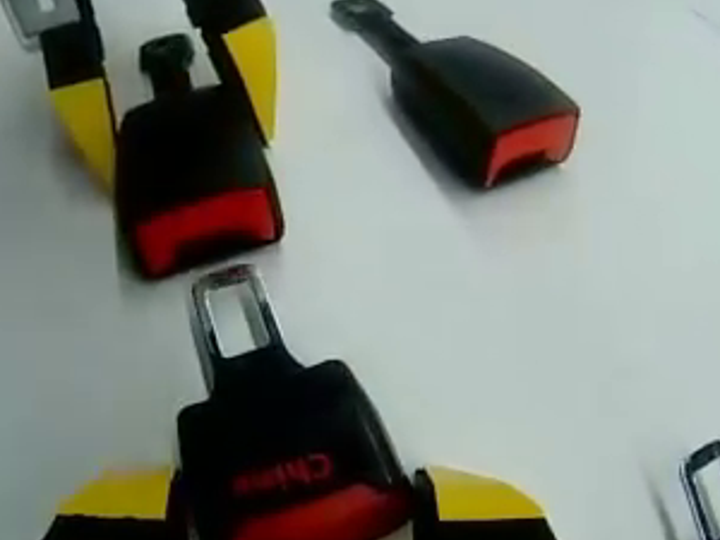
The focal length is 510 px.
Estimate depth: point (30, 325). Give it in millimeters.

147 mm.

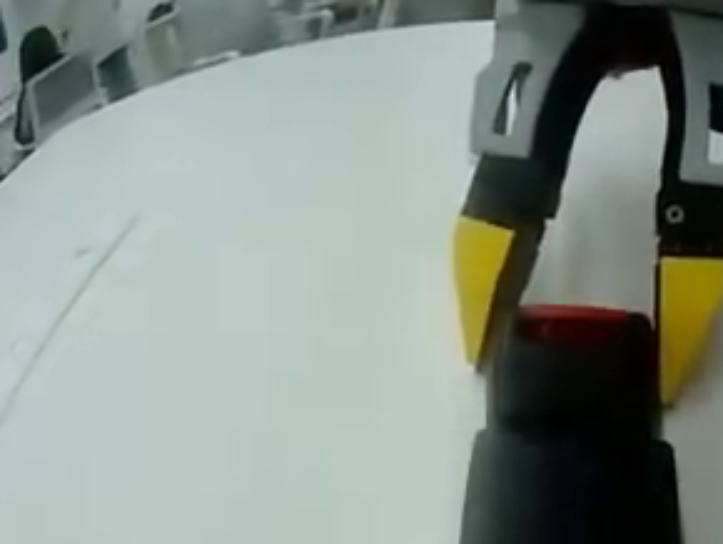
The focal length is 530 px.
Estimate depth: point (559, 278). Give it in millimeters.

203 mm.

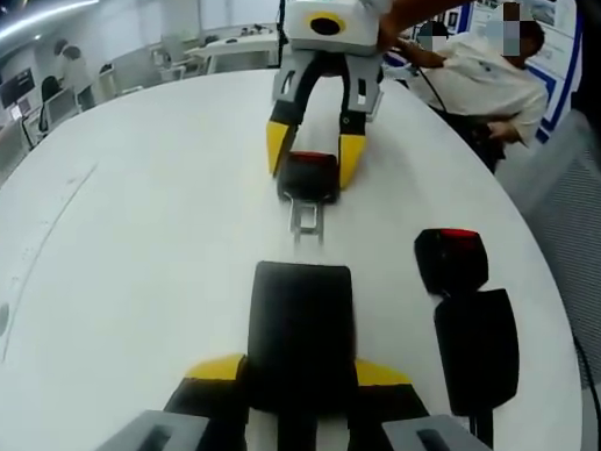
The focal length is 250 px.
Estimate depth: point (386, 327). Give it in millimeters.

133 mm.

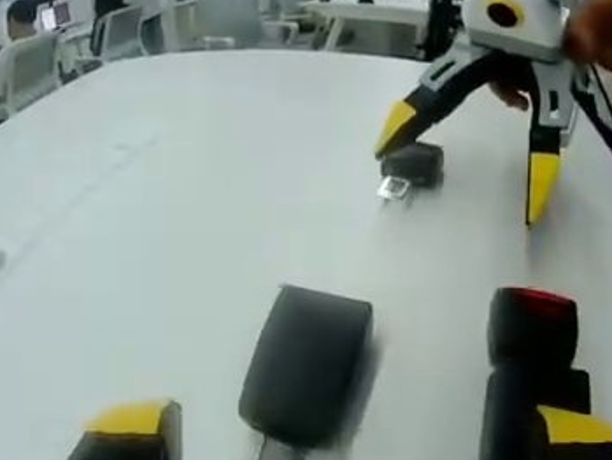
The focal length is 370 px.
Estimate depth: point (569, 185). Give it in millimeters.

315 mm.

